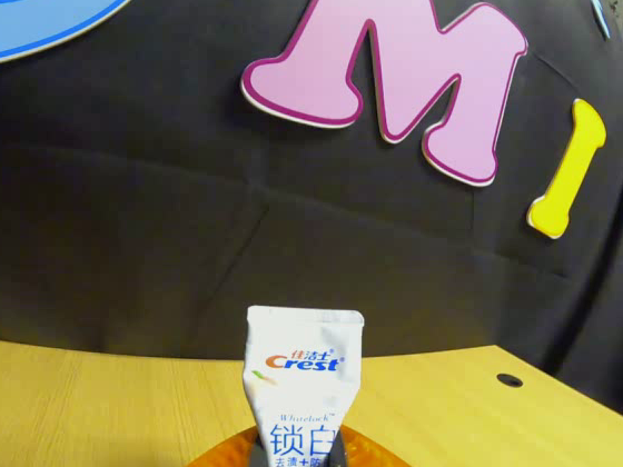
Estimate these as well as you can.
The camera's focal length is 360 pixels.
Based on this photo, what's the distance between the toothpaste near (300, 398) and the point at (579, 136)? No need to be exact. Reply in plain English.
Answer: The real-world distance between the toothpaste near (300, 398) and the point at (579, 136) is approximately 0.68 m.
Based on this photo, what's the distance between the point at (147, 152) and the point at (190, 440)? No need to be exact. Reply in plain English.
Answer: The real-world distance between the point at (147, 152) and the point at (190, 440) is approximately 0.28 m.
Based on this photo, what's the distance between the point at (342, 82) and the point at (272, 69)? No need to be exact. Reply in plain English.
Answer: The real-world distance between the point at (342, 82) and the point at (272, 69) is approximately 0.07 m.
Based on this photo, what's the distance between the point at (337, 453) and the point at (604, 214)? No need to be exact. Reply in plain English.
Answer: The real-world distance between the point at (337, 453) and the point at (604, 214) is approximately 0.90 m.
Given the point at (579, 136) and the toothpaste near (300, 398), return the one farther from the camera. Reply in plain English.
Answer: Between the point at (579, 136) and the toothpaste near (300, 398), the object deeper in the scene is the point at (579, 136).
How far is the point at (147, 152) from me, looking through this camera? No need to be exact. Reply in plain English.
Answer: The distance from the camera to the point at (147, 152) is 0.26 m.
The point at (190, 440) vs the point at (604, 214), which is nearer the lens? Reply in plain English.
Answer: Of the point at (190, 440) and the point at (604, 214), nearest the camera position is the point at (190, 440).
